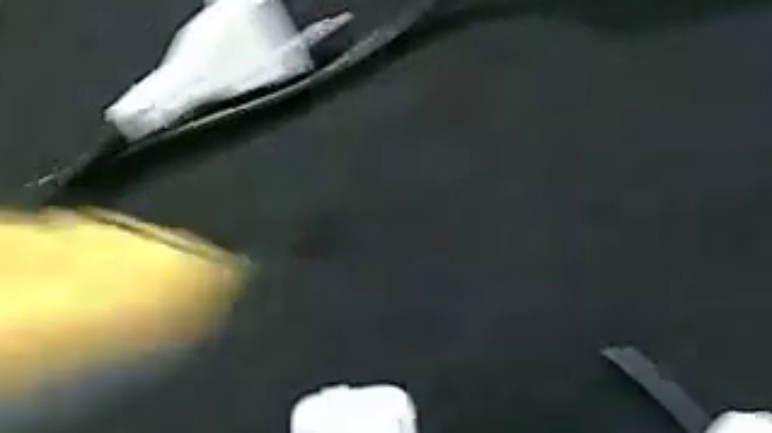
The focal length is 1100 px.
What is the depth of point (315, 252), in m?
0.247
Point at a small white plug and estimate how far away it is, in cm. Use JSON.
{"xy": [240, 47], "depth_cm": 25.4}
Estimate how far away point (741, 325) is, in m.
0.232
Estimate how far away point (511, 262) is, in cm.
24.2
